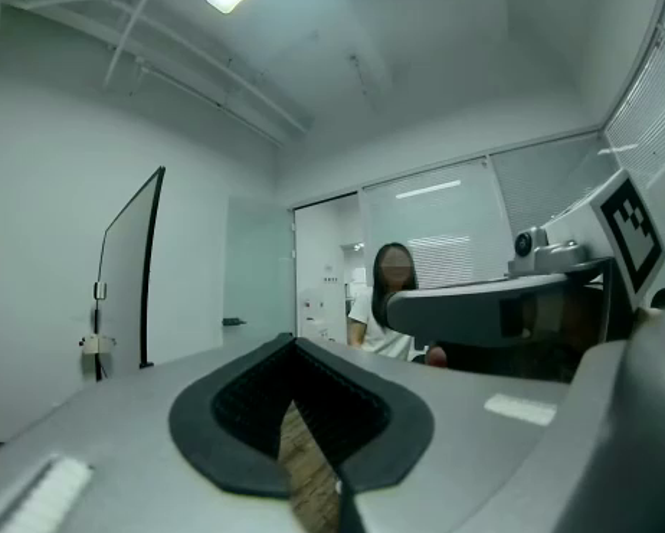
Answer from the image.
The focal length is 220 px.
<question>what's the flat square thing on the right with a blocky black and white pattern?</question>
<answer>marker</answer>
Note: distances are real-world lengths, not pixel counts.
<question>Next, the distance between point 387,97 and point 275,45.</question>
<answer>~1.44 metres.</answer>
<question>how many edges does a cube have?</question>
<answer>a cube has 12 edges.</answer>
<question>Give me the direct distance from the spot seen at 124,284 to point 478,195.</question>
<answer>~2.52 metres.</answer>
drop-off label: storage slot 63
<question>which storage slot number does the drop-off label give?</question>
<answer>the label gives storage slot 63.</answer>
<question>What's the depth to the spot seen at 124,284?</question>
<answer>~0.57 metres.</answer>
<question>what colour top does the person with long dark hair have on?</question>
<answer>white</answer>
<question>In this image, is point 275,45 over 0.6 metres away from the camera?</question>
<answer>Yes.</answer>
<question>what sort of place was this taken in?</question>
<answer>an indoor room with white walls</answer>
